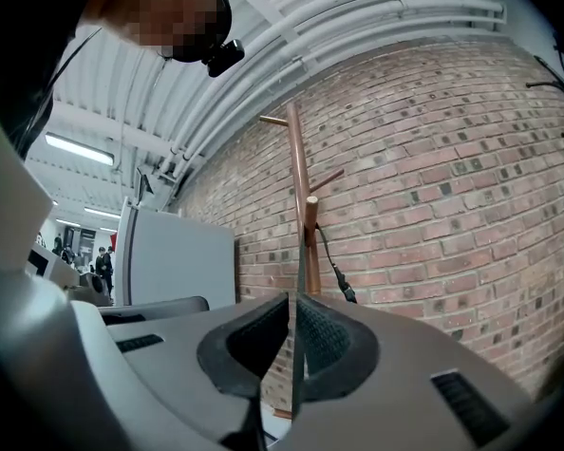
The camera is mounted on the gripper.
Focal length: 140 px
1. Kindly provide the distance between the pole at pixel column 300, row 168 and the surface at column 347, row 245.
About 13.0 inches.
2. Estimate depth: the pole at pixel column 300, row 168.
About 11.0 inches.
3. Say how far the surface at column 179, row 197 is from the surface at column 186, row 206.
About 28.8 inches.
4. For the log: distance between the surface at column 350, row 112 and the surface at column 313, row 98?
About 13.2 inches.
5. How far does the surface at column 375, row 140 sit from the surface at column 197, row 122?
About 71.6 inches.
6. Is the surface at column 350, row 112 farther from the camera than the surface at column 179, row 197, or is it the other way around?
The surface at column 179, row 197.
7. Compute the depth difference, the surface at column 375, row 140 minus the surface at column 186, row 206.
About -54.8 inches.
